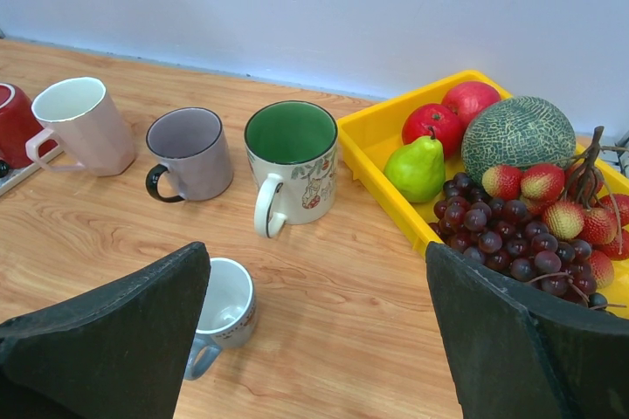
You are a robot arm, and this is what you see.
If I put my fingers on the right side of the green pear, from the camera's view, are they between the green pear and the netted melon? Yes
Is the strip of image to the left of the green pear wider than the strip to its right? Yes
After a pan to centre the netted melon that stops halfway, on which side of centre does the netted melon remain, right or left? Right
